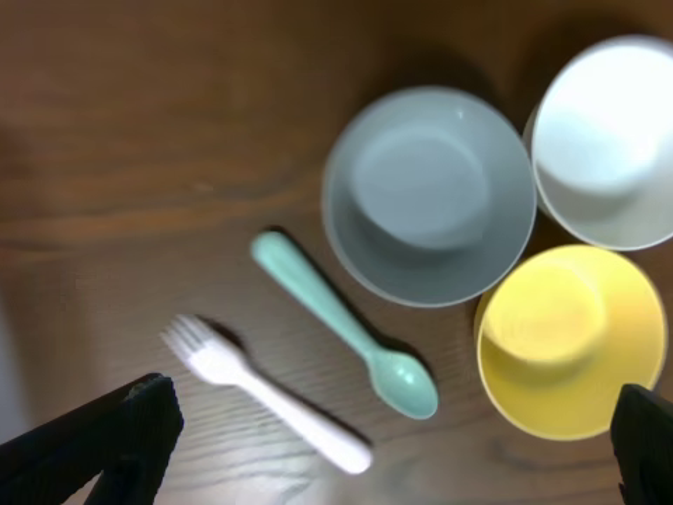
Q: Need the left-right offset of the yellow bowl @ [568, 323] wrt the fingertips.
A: Around 12.2 centimetres right.
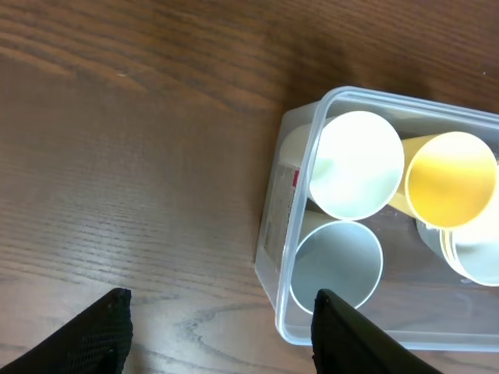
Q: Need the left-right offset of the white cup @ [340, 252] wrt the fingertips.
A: Around 10.7 centimetres right.
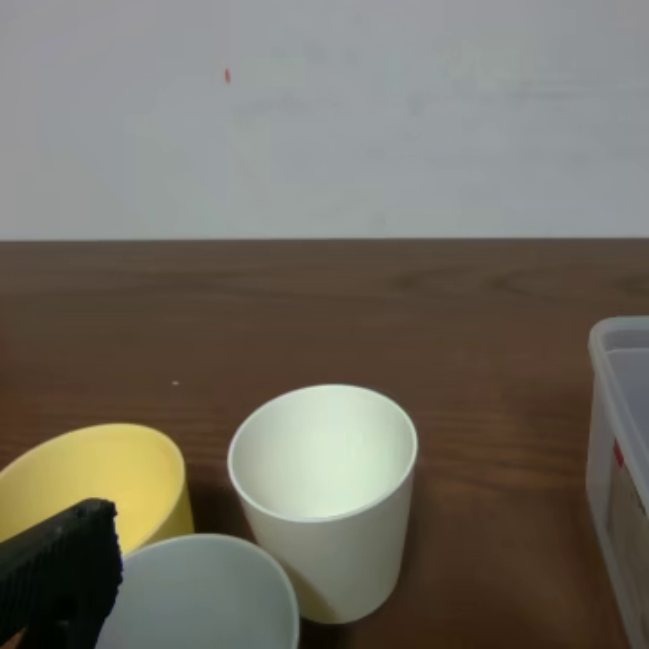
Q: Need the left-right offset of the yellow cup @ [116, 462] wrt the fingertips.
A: Around 12.1 centimetres left.
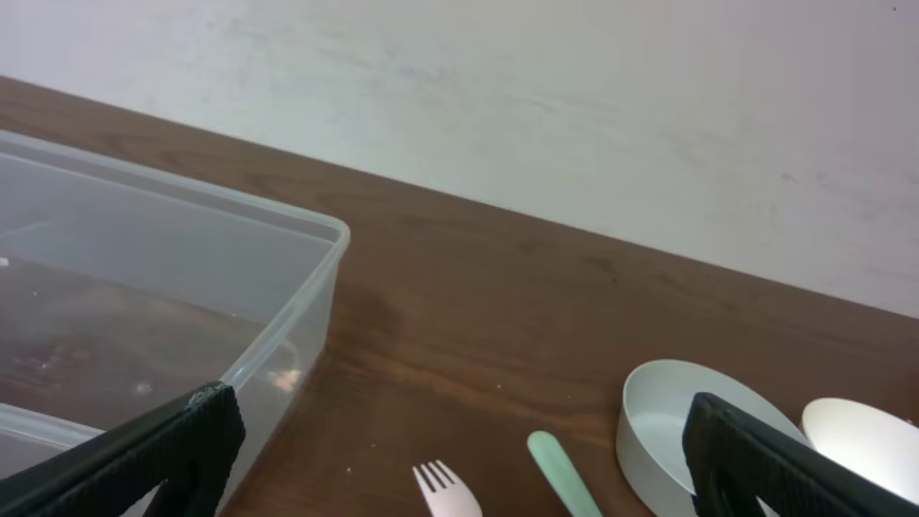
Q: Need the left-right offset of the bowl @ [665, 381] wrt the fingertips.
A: Around 15.2 centimetres right.
